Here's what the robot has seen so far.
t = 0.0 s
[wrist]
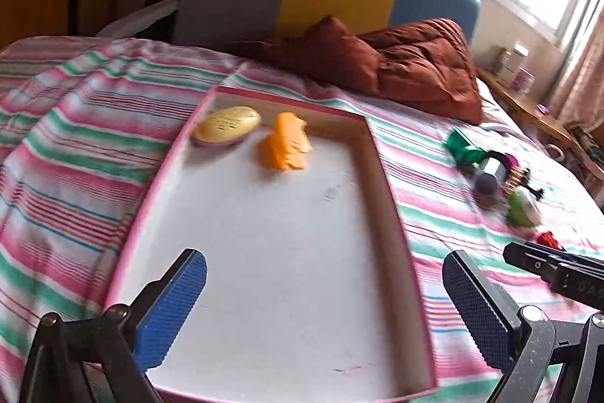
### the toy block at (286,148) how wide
About 3.8 centimetres.

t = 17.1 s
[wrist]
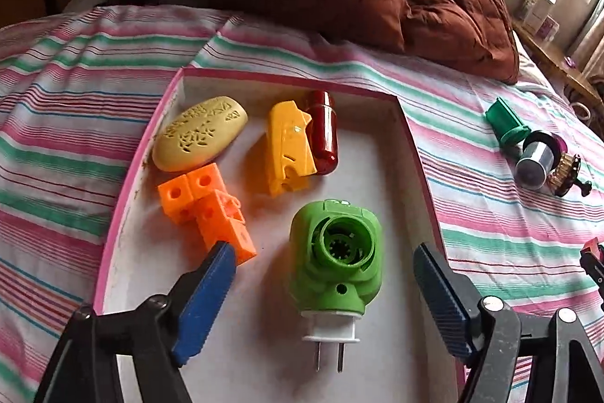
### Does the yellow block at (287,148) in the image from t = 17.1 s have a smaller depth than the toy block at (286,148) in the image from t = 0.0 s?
Yes.

